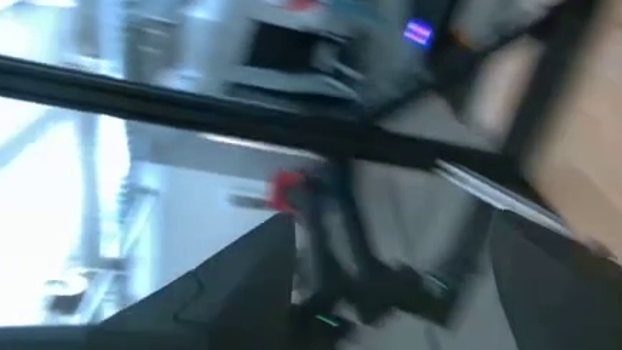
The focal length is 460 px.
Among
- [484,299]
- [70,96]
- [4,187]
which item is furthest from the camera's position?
[4,187]

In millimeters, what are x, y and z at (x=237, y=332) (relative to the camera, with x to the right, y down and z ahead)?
(-10, 22, 66)

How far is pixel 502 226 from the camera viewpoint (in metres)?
0.096

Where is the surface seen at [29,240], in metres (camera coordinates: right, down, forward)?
(-2.318, 0.536, 4.048)

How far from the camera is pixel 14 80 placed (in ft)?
1.652

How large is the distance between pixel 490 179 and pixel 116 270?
16.709 ft

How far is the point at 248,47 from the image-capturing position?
4776 millimetres

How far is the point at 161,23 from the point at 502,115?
15.231ft

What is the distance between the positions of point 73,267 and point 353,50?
3.503 meters

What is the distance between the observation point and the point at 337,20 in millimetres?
4610

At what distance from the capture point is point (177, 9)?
4654 millimetres

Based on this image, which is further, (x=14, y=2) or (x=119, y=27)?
(x=119, y=27)

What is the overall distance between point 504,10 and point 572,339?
720 mm

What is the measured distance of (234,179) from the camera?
217.82 inches

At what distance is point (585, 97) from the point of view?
1.547ft

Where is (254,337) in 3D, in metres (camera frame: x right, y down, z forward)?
(-0.009, 0.026, 0.075)

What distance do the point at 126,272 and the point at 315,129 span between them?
199.38 inches

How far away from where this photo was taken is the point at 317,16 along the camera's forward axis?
465.9 cm

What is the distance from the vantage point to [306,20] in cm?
468.8

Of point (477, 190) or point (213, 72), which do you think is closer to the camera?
point (477, 190)

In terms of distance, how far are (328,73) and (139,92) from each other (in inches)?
164.49

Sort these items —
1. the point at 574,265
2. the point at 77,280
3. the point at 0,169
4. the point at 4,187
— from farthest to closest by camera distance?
the point at 77,280
the point at 4,187
the point at 0,169
the point at 574,265

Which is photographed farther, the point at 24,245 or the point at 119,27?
the point at 119,27
